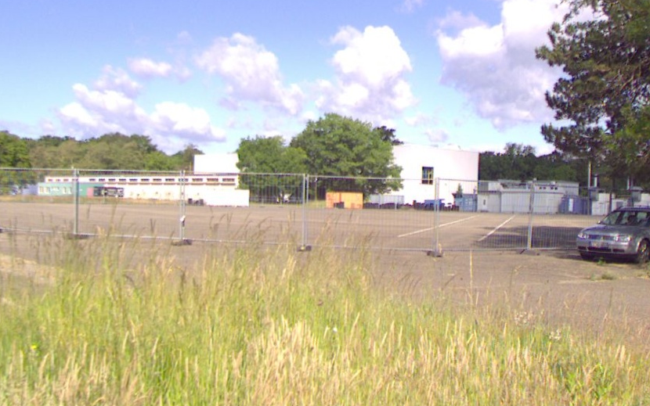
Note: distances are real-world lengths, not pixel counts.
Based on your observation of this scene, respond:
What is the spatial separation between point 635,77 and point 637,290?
1209 centimetres

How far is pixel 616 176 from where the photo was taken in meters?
25.0

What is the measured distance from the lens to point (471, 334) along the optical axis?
6.42m

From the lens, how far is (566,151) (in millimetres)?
25295

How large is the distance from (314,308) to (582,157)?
1994 cm

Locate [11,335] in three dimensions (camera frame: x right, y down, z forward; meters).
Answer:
(-2.03, 0.83, 5.04)

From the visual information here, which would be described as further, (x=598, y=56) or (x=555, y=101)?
(x=555, y=101)

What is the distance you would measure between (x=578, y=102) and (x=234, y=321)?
20.8 m

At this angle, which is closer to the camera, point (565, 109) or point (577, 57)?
point (577, 57)

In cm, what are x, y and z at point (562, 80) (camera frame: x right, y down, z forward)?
(756, -373, 2464)

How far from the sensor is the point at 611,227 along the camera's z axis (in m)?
20.0

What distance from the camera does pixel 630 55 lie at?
2445 centimetres

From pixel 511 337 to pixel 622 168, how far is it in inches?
819

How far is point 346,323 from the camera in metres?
5.76

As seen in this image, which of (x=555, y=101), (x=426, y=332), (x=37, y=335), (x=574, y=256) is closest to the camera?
(x=37, y=335)

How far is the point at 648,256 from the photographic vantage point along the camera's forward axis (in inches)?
773

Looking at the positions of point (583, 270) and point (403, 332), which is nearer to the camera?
point (403, 332)

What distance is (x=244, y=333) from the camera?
6113 mm

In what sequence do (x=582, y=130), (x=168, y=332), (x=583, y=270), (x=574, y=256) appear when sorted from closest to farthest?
(x=168, y=332) → (x=583, y=270) → (x=574, y=256) → (x=582, y=130)

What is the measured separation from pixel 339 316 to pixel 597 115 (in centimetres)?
2103

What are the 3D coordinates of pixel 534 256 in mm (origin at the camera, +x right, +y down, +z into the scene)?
(5587, 1355, 20541)

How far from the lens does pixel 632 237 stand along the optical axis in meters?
19.5

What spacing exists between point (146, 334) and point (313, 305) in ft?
4.27
